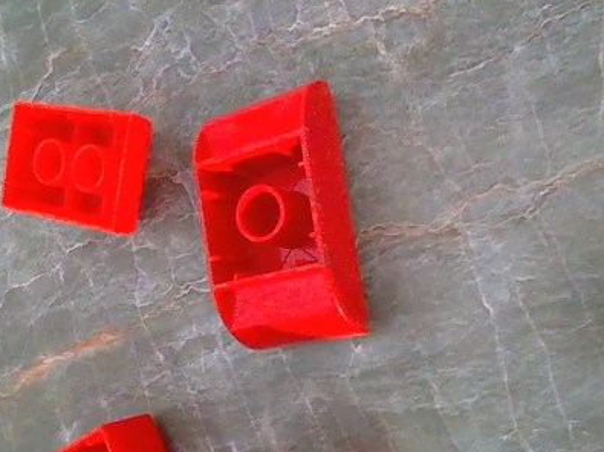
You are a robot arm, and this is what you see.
Prompt: gripper aperture needed for the red lego at x=279, y=237 (mm)?
Response: Around 35 millimetres.

Prompt: The studded red block at x=75, y=159: how wide (mm)?
Response: Around 31 millimetres.

Prompt: Given the studded red block at x=75, y=159 and the red lego at x=279, y=237, return the one closer to the camera.
Response: The red lego.

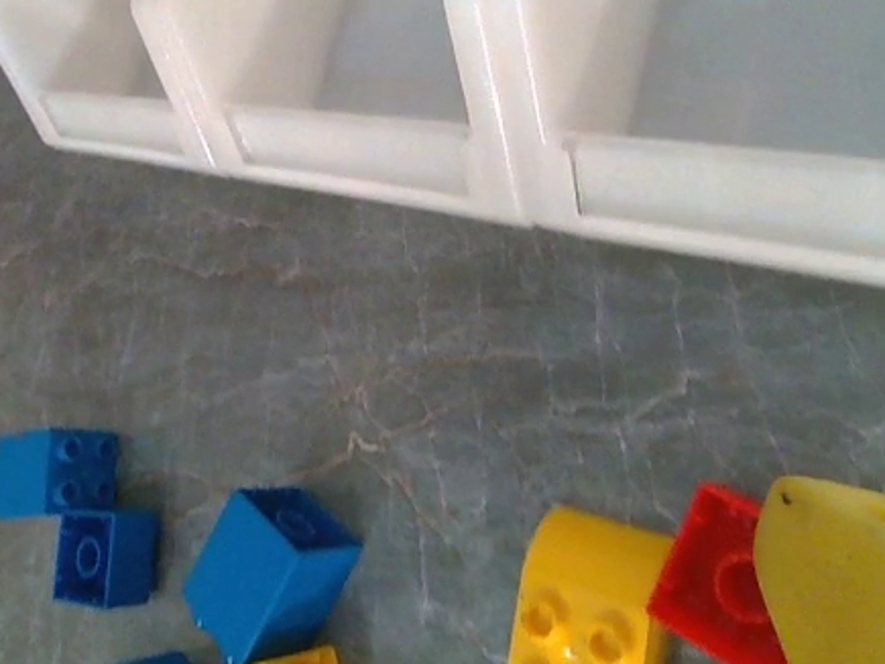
Prompt: gripper aperture needed for the blue lego at x=277, y=559 (mm)?
Response: Around 43 millimetres.

Prompt: Given the blue lego at x=277, y=559 and the red lego at x=706, y=599, return the one closer to the camera.
Response: The red lego.

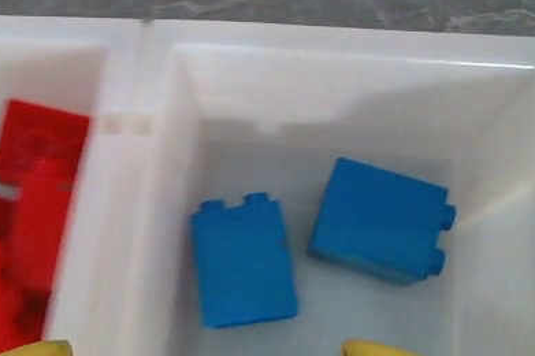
Prompt: gripper aperture needed for the blue plastic brick at x=242, y=259 (mm)?
Response: Around 32 millimetres.

Prompt: Given the blue plastic brick at x=242, y=259 and the red lego at x=36, y=132, return the one closer to the camera.
Response: The blue plastic brick.

